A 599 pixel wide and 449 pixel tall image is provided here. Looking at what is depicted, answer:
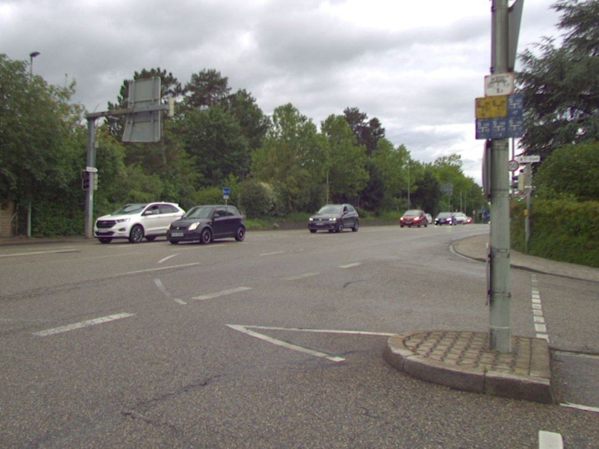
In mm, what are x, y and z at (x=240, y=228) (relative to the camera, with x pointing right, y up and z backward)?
(-2465, -152, -22994)

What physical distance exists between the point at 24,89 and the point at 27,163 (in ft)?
16.2

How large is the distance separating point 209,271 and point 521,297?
19.7 feet

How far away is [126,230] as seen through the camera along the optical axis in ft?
73.6

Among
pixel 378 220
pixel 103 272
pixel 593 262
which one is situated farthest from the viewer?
pixel 378 220

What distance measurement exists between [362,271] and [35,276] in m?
6.98

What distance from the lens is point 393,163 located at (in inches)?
3042

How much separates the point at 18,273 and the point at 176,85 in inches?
1597

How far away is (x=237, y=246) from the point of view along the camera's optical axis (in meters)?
18.6

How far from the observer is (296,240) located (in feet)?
74.4

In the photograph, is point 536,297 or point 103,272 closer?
point 536,297

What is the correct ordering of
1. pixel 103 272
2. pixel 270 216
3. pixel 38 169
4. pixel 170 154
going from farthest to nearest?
pixel 170 154
pixel 270 216
pixel 38 169
pixel 103 272

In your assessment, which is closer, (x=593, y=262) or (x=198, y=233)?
(x=593, y=262)

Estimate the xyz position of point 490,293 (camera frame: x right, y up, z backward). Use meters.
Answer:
(3.36, -1.17, -10.21)

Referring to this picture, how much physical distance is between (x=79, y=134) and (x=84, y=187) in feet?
15.6

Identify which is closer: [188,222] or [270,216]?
[188,222]

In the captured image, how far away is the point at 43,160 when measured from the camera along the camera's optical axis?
2549 cm

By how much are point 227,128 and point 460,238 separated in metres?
50.6

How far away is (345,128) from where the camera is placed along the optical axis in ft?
206

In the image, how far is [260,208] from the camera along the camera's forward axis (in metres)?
44.6

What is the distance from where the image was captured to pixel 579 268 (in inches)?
595

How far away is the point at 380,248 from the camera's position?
19.0m

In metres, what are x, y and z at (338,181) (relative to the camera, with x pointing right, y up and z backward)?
(4.06, 4.57, -60.25)
